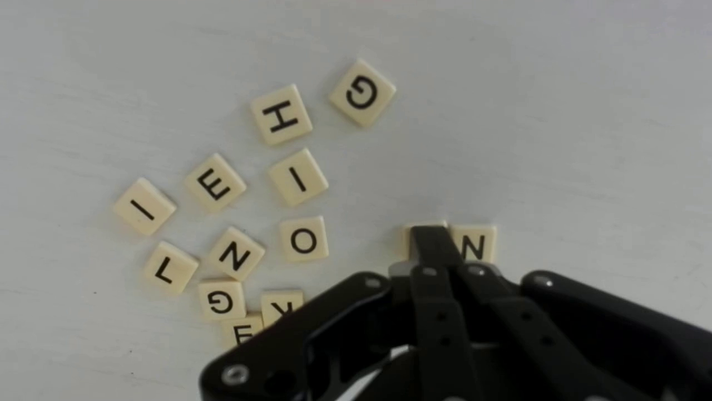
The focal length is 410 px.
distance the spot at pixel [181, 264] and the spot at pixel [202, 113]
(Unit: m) 0.065 meters
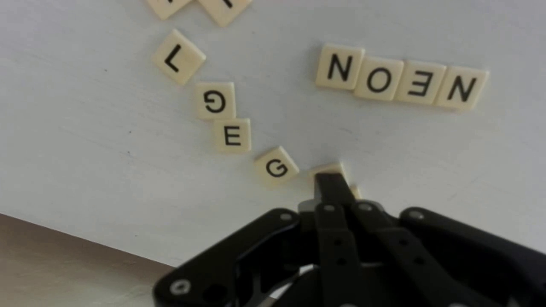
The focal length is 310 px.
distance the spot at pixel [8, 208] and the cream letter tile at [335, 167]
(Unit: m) 0.209 meters
